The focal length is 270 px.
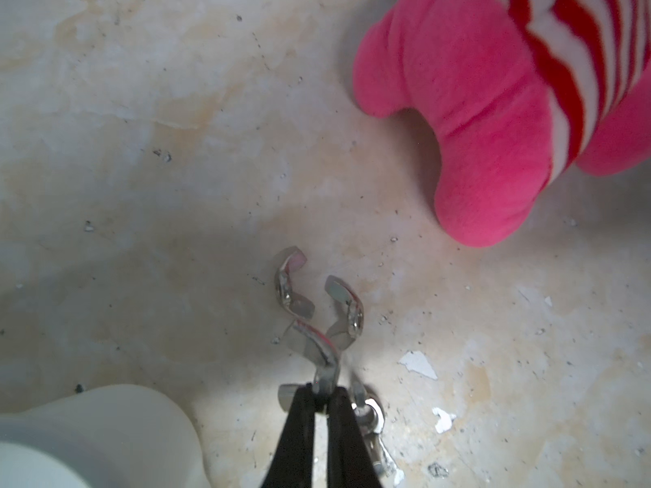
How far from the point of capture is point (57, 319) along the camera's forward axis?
144 mm

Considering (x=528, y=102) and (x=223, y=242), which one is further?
(x=223, y=242)

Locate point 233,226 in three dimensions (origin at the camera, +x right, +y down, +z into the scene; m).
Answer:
(-0.050, -0.009, 0.149)

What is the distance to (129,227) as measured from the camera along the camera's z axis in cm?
14.9

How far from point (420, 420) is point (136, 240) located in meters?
0.173

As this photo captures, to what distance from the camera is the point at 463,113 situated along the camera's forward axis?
0.311ft

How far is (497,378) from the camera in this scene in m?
0.140

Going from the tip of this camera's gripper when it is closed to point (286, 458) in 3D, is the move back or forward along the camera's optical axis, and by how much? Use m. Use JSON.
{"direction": "back", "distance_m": 0.032}

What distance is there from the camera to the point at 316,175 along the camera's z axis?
15.2cm

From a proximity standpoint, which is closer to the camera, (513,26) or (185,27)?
(513,26)

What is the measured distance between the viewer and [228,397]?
0.140 meters

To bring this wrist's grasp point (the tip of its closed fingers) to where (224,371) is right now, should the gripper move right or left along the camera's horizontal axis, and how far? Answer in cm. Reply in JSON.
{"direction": "left", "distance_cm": 5.3}

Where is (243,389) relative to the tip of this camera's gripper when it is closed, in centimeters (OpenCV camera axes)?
(-4.3, 1.9, 4.5)

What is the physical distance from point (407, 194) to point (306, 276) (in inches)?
2.73

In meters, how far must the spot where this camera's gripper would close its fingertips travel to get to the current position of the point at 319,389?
0.005

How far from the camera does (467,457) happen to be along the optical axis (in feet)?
0.448

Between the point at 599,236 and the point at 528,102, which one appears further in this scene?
the point at 599,236

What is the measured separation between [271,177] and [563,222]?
0.163 m

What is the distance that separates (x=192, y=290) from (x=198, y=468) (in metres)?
0.079

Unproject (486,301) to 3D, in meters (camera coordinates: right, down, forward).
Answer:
(0.086, 0.029, 0.144)

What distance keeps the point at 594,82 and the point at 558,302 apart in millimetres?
106

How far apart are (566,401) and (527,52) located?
0.514 ft

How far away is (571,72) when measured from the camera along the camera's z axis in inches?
3.13

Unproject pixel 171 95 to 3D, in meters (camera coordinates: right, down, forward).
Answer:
(-0.087, -0.079, 0.156)

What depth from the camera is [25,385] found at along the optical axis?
14.1cm
